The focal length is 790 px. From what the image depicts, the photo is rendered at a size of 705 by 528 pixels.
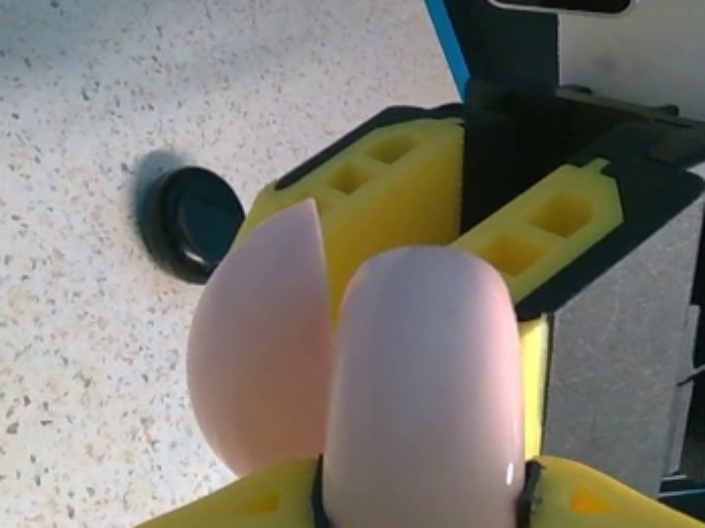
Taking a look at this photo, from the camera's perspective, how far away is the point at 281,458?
11.5 centimetres

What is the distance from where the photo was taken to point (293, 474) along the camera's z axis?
83mm

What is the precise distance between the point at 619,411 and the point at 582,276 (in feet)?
0.085

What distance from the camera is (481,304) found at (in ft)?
0.263

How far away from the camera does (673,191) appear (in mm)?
117

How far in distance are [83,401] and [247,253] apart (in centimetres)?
18.1

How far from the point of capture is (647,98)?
169 mm

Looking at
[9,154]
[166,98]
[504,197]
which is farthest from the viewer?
[166,98]

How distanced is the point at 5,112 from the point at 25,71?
20 mm

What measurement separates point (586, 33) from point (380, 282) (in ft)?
0.374

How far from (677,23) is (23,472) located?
0.229m

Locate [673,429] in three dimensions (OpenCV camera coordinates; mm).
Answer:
(58, 30, 140)

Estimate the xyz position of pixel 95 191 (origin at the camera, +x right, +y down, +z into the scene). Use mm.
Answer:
(-97, -28, 306)

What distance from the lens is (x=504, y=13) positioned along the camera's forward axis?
2.225 ft

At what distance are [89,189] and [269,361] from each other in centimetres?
21.2

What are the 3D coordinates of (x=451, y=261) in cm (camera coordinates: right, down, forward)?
(1.1, 0.0, 8.4)

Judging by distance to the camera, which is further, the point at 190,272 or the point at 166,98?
the point at 166,98

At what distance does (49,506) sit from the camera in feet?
0.860

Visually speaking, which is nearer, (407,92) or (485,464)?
(485,464)

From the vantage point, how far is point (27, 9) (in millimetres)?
296

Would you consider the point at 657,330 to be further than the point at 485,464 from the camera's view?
Yes

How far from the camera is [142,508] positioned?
29.2 centimetres

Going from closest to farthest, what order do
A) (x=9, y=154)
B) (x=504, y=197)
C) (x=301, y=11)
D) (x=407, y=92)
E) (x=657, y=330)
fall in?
1. (x=657, y=330)
2. (x=504, y=197)
3. (x=9, y=154)
4. (x=301, y=11)
5. (x=407, y=92)
